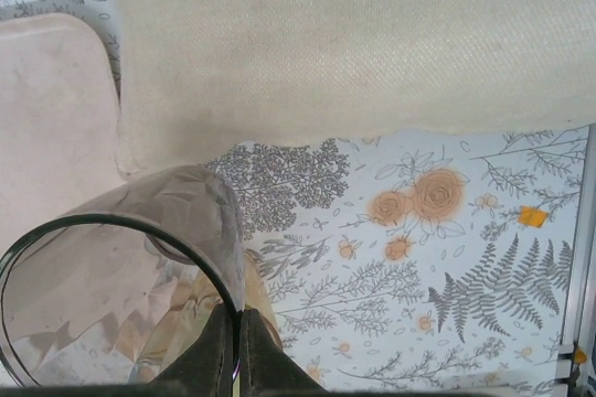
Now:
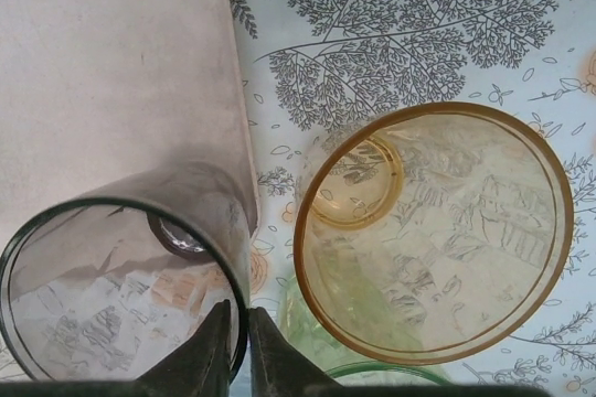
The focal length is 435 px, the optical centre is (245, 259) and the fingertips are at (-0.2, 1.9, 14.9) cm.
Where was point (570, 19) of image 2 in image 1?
[356, 180]
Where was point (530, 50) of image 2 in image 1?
[335, 198]
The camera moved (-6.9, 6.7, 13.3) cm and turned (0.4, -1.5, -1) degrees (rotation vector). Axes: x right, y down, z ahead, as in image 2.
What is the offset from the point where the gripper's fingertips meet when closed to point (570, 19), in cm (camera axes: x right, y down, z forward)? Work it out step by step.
In image 1: (356, 180)
Lens distortion: small
Corrected for the turn = (356, 180) rotated by (-0.4, 1.5, 1) degrees = (369, 185)
Parallax in x = 369 - 570 = -201 px
Pixels from centre = 369 - 245 = 124 px
Depth = (focal length × move right - pixels from centre × move ahead) / parallax = (435 × (-6.9) - 124 × 13.3) / (-201) = (-3001.5 - 1649.2) / (-201) = -4650.7 / (-201) = 23.1 cm
Right of the camera ≈ 17.4 cm
Down from the camera ≈ -12.9 cm
From the fingertips = (right, down, depth) - fingertips = (17.4, -12.9, 23.1) - (-0.2, 1.9, 14.9) = (17.6, -14.8, 8.2) cm
Between the fingers? no
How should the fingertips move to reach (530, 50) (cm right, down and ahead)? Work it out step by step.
In image 1: (335, 198)
Lens distortion: small
Corrected for the turn = (335, 198) rotated by (-0.4, 1.5, 1) degrees = (348, 202)
Parallax in x = 348 - 530 = -182 px
Pixels from centre = 348 - 245 = 103 px
Depth = (focal length × move right - pixels from centre × move ahead) / parallax = (435 × (-6.9) - 103 × 13.3) / (-182) = (-3001.5 - 1369.9) / (-182) = -4371.4 / (-182) = 24.0 cm
Right of the camera ≈ 15.9 cm
Down from the camera ≈ -11.7 cm
From the fingertips = (right, down, depth) - fingertips = (15.9, -11.7, 24.0) - (-0.2, 1.9, 14.9) = (16.1, -13.6, 9.1) cm
Between the fingers? no
